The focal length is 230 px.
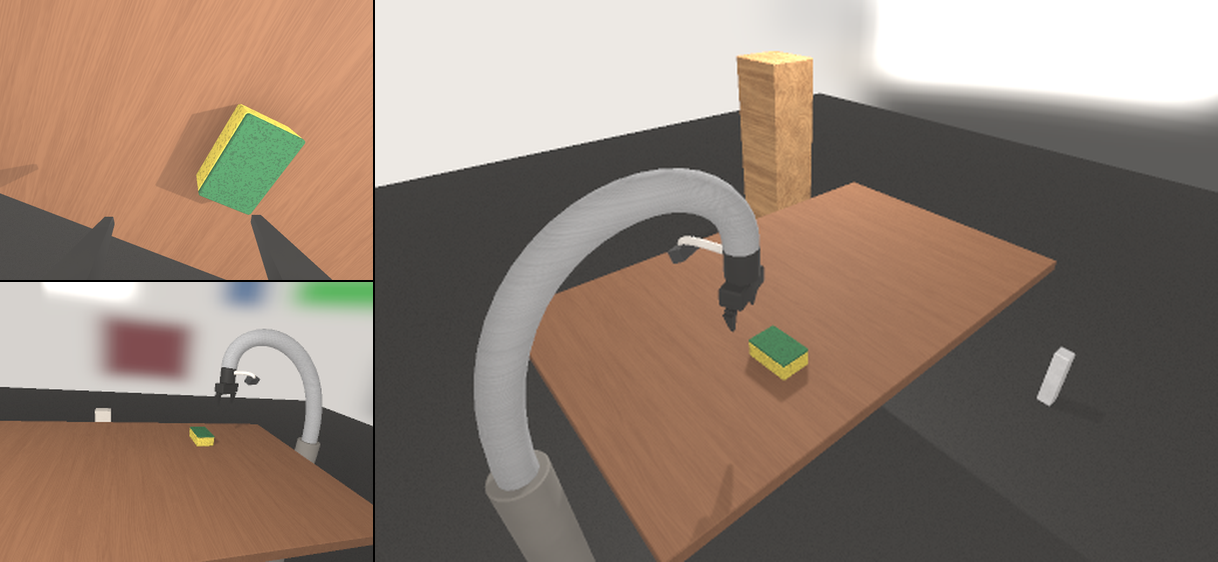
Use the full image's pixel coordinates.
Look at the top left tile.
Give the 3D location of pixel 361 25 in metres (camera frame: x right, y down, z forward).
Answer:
(0.168, -0.110, 0.236)

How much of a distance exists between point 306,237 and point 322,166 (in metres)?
0.12

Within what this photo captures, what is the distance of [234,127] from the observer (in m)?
0.24

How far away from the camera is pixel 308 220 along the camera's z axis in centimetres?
33.4

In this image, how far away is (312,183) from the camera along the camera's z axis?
1.013 ft

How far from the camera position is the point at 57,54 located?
0.23 meters

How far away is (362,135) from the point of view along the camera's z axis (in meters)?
0.28

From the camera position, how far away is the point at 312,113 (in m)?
0.27

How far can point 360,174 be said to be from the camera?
0.30 meters

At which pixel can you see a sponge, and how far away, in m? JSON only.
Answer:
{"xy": [246, 160], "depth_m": 0.246}

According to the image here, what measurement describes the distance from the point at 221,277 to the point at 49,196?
288 millimetres

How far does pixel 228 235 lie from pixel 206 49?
25.5cm

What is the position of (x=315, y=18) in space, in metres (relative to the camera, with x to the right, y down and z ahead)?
(0.122, -0.116, 0.232)

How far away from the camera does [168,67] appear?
9.63 inches

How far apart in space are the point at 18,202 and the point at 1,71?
148.1 centimetres
